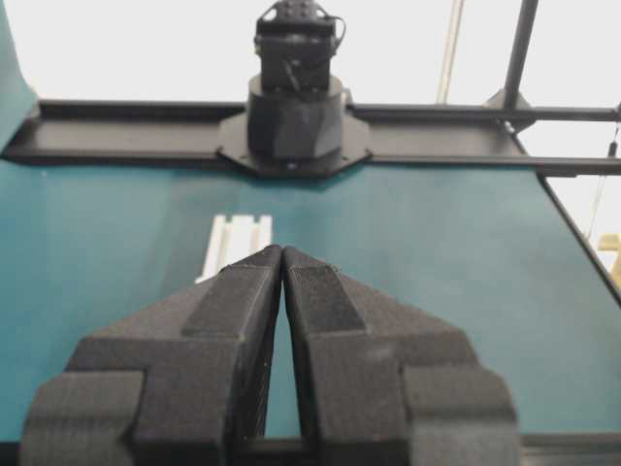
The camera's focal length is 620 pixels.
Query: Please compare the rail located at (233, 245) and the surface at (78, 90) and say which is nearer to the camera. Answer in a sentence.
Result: Depth-wise, of the rail located at (233, 245) and the surface at (78, 90), the nearer is the rail located at (233, 245).
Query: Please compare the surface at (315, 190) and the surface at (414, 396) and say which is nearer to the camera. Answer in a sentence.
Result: Depth-wise, of the surface at (315, 190) and the surface at (414, 396), the nearer is the surface at (414, 396).
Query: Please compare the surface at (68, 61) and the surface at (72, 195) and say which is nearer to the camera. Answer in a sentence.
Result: Depth-wise, of the surface at (68, 61) and the surface at (72, 195), the nearer is the surface at (72, 195).
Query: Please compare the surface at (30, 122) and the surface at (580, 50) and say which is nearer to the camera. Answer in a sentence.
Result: Depth-wise, of the surface at (30, 122) and the surface at (580, 50), the nearer is the surface at (30, 122).
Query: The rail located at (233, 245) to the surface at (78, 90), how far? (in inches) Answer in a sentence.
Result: The straight-line distance between the rail located at (233, 245) and the surface at (78, 90) is 25.9 inches.
